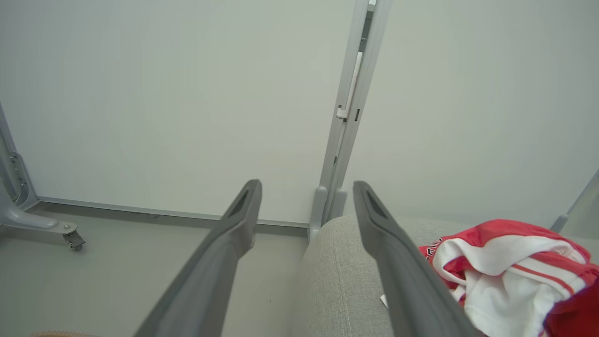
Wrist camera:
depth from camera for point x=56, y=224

approximately 25.3 inches

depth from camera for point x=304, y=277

approximately 16.2 inches

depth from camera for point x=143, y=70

approximately 23.2 inches

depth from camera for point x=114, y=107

approximately 24.6 inches

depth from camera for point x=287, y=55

approximately 23.3 inches

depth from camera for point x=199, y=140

approximately 26.5 inches

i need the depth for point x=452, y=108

approximately 26.0 inches

